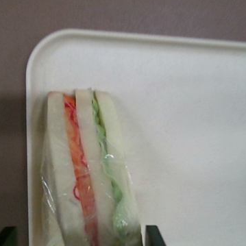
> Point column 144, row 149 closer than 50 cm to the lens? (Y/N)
Y
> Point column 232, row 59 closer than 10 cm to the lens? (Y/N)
N
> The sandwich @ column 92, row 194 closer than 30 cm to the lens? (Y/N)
Y
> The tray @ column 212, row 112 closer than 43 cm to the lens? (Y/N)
Y
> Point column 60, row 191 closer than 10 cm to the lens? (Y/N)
N
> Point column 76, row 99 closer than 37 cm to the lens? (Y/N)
Y
